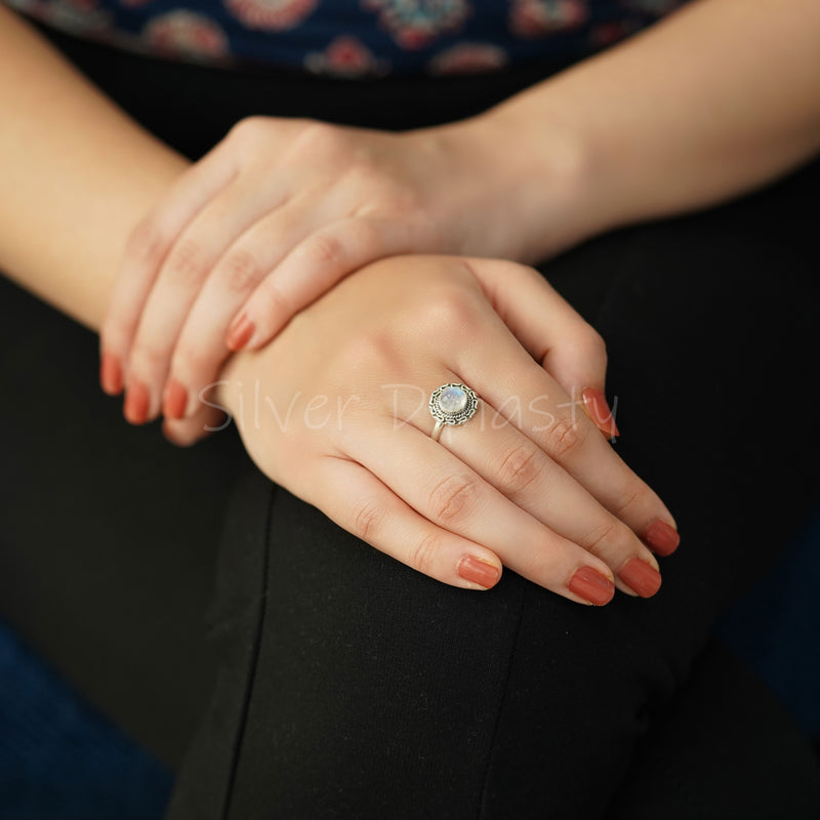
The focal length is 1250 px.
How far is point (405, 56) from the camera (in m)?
0.570
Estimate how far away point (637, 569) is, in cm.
41.7
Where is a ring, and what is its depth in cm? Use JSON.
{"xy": [451, 406], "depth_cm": 41.4}
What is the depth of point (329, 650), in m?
0.413
